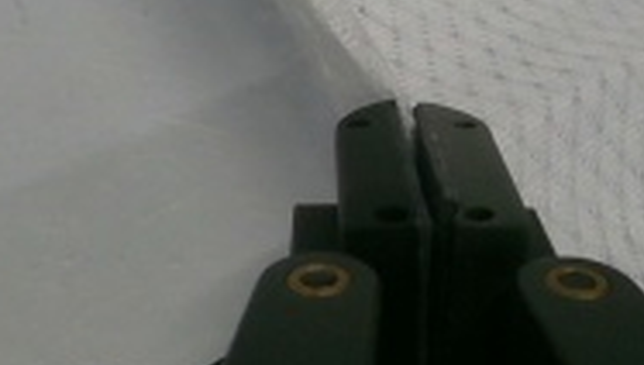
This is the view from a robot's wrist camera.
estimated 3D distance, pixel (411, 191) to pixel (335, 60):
0.045 meters
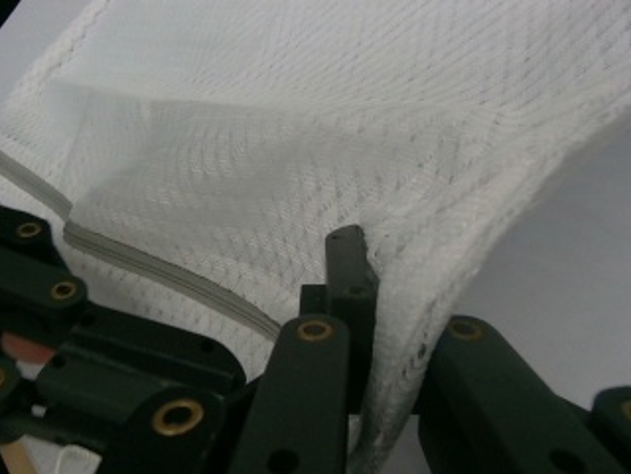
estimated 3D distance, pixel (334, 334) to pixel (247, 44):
0.191 meters
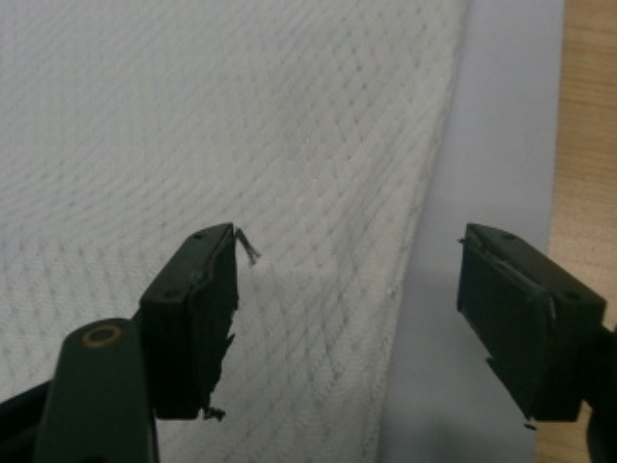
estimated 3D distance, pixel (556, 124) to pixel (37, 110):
0.213 meters
